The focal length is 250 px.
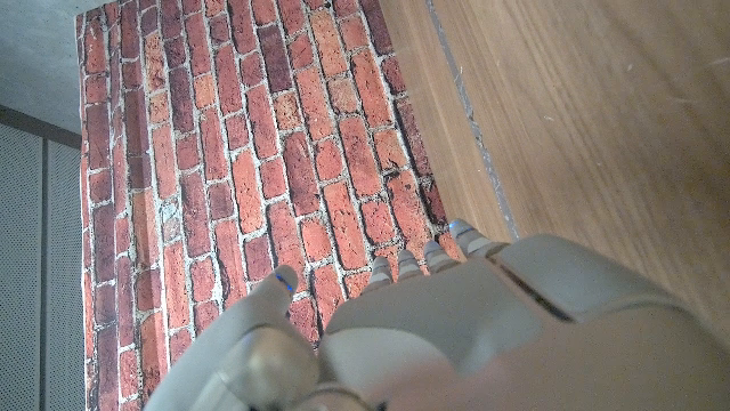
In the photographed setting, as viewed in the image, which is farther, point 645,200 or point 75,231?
point 75,231

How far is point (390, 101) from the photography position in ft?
1.935

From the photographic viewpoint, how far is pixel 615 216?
0.444ft

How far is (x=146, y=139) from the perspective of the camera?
676 millimetres

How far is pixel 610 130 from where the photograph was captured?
0.125m

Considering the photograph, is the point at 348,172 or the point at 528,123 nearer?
the point at 528,123

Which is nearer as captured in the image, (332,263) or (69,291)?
(332,263)

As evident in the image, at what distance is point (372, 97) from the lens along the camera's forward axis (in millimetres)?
597

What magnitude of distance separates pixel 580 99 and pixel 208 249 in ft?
2.174

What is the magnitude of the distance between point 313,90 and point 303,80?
3.8 centimetres

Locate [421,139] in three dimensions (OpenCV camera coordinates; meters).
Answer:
(0.138, -0.149, 0.566)

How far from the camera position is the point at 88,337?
601 millimetres

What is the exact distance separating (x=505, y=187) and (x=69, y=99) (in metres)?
1.728

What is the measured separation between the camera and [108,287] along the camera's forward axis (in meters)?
0.616

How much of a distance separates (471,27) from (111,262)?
861mm

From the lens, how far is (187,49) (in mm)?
709

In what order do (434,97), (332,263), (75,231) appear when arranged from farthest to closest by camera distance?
(75,231) → (332,263) → (434,97)

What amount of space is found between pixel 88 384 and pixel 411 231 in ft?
2.611

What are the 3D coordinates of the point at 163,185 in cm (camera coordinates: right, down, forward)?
(-49.4, -6.2, 64.0)

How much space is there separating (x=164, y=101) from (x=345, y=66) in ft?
1.643

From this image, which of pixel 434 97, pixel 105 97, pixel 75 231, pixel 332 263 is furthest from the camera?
pixel 75 231

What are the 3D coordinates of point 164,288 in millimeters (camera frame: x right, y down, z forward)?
(-452, 162, 589)

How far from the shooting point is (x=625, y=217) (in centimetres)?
12.9
